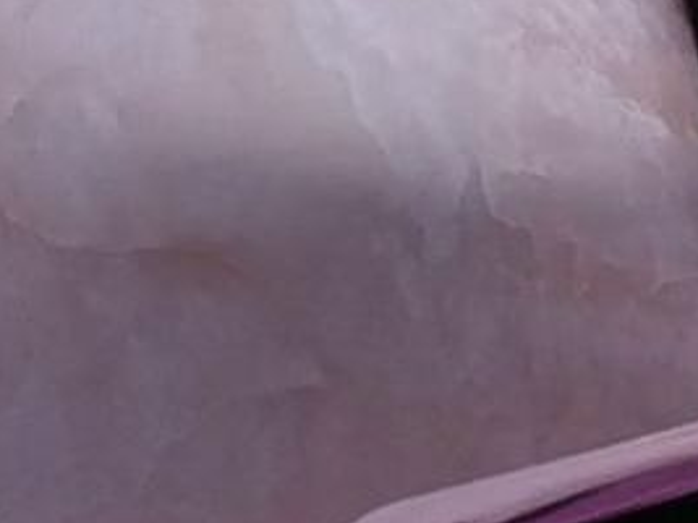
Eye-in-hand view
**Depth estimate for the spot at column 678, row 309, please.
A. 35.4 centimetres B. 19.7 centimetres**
B

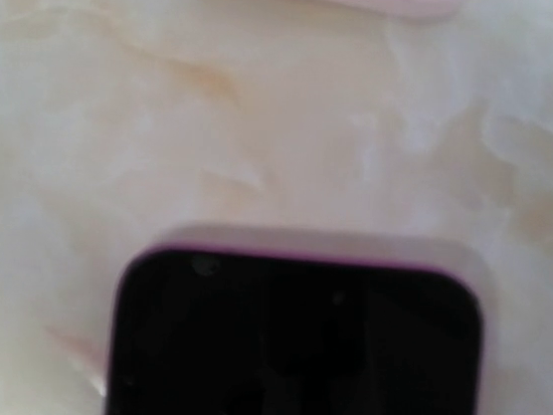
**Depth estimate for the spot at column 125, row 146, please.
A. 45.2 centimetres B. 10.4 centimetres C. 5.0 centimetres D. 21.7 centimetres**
B

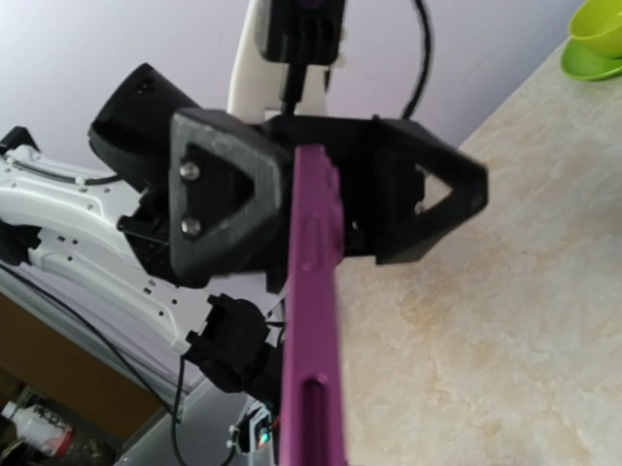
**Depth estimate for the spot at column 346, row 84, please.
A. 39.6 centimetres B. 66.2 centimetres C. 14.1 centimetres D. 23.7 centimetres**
B

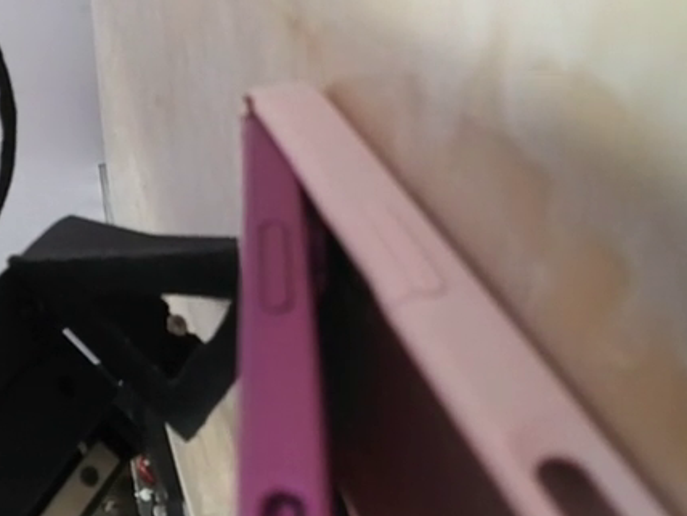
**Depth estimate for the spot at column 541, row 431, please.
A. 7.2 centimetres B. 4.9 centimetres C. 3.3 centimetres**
A

